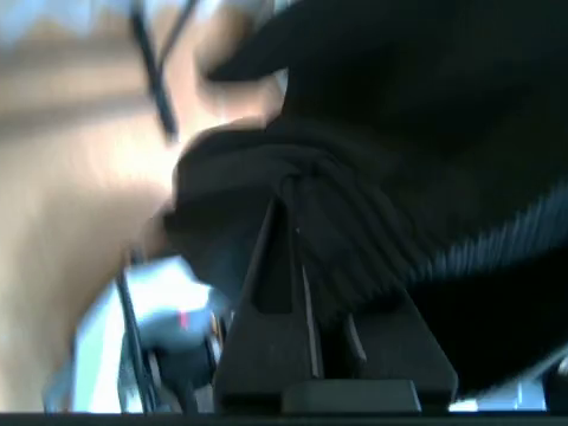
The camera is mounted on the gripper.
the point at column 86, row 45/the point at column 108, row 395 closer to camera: the point at column 108, row 395
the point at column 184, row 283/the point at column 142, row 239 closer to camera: the point at column 184, row 283
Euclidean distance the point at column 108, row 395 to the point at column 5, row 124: 724 mm
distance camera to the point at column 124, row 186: 1115 mm
